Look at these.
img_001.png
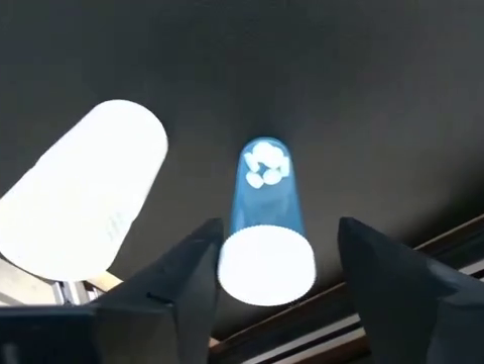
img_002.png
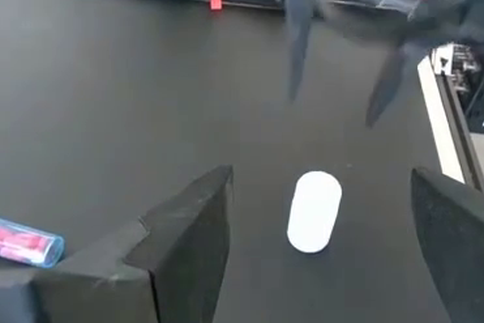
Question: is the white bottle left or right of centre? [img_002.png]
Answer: Right.

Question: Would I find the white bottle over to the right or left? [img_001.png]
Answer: Left.

